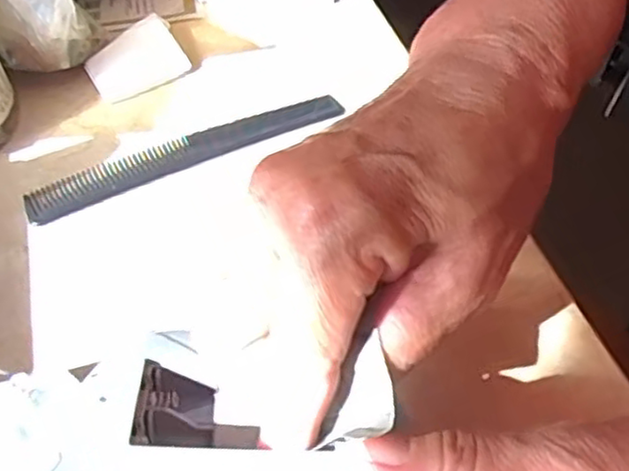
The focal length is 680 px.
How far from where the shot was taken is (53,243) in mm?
323

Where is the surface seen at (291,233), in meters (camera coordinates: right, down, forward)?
(-0.006, -0.001, 0.174)

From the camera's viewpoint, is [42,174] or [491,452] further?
[42,174]

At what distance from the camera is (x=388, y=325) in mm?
192

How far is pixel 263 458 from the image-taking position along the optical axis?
200 mm

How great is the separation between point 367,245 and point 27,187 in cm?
23.9

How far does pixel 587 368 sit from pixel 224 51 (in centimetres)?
27.6

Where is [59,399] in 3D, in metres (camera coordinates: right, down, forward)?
(-0.093, 0.060, 0.250)

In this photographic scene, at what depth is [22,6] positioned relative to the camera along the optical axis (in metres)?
0.33

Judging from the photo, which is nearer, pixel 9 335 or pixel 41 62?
pixel 9 335

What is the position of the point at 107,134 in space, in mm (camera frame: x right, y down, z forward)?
(-113, -55, 372)

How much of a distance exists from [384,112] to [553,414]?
0.14m

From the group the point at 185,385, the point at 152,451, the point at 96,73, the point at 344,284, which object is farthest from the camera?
the point at 96,73

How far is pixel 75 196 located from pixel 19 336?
0.08 meters

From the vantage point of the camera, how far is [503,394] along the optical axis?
0.27 metres

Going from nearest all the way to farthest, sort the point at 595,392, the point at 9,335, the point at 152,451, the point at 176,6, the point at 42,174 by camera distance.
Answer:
the point at 152,451
the point at 595,392
the point at 9,335
the point at 42,174
the point at 176,6

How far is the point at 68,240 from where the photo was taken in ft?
1.06

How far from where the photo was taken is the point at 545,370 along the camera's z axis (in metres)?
0.27

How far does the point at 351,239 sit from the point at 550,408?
0.462 ft

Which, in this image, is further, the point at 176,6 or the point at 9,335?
the point at 176,6

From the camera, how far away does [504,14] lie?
8.26 inches

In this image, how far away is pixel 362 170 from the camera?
174 mm
